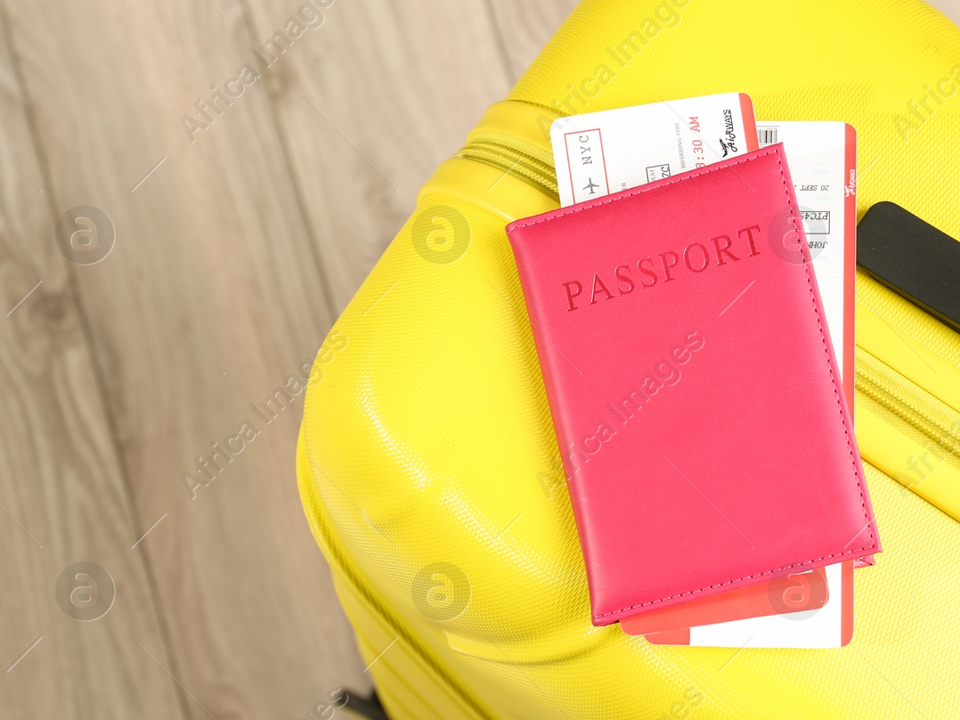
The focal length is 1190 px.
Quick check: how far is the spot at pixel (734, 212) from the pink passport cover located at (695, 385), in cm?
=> Close to 6.1 centimeters.
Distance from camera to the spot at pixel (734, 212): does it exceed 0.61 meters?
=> no
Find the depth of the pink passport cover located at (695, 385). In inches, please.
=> Roughly 15.8 inches from the viewpoint.
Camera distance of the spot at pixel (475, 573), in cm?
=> The camera is 41.6 centimeters from the spot at pixel (475, 573).
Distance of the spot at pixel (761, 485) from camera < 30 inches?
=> yes
